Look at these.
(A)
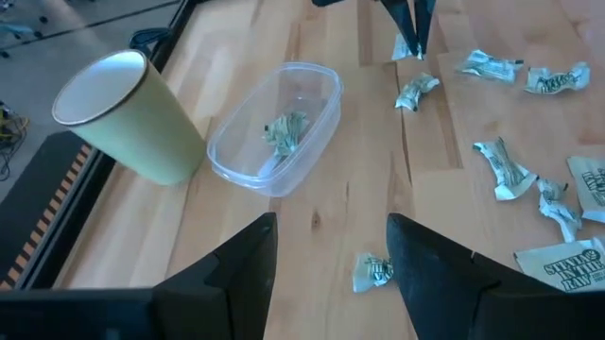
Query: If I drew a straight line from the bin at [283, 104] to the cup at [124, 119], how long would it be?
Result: It's about 0.166 meters.
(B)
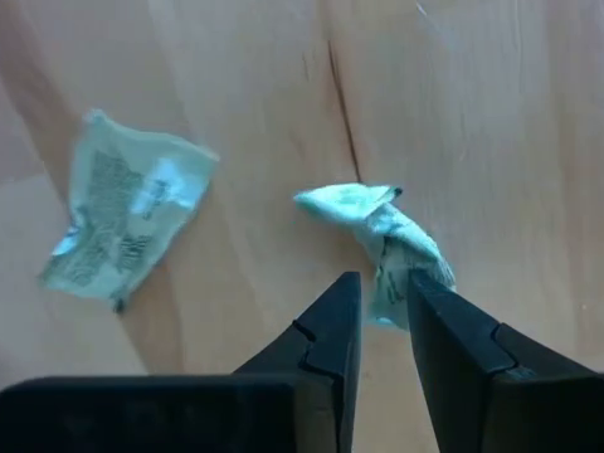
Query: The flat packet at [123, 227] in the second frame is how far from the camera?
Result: Approximately 0.110 meters.
